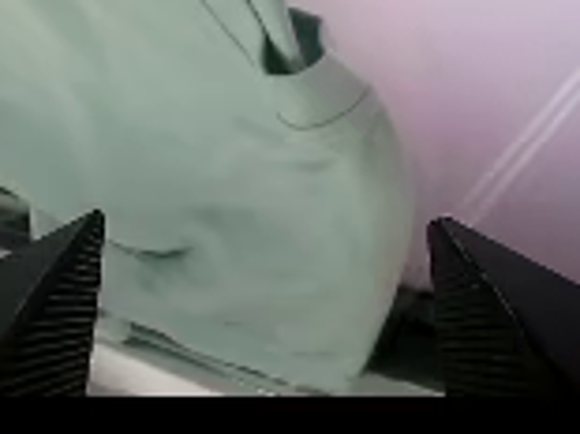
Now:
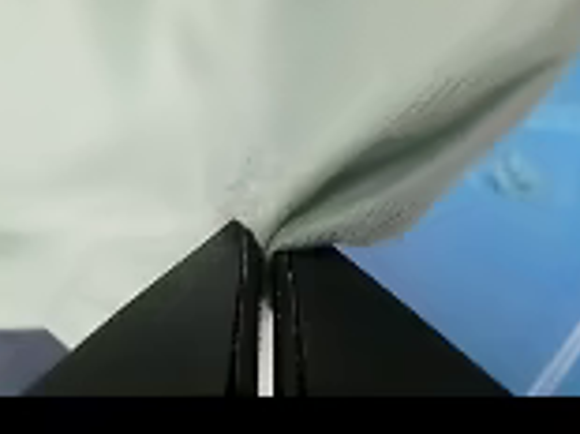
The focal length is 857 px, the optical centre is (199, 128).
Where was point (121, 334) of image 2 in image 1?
on the gripper
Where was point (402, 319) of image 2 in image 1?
on the gripper
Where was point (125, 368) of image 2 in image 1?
on the gripper
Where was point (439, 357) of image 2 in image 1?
on the gripper
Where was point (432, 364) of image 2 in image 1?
on the gripper
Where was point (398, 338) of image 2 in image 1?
on the gripper
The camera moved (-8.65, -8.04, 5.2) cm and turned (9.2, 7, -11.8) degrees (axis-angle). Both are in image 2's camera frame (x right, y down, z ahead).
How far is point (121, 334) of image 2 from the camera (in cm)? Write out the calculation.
In image 1: it moves with the camera, so can't triangulate
Depth ≈ 11.7 cm
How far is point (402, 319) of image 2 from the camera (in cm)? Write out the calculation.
In image 1: it moves with the camera, so can't triangulate
Depth ≈ 12.3 cm
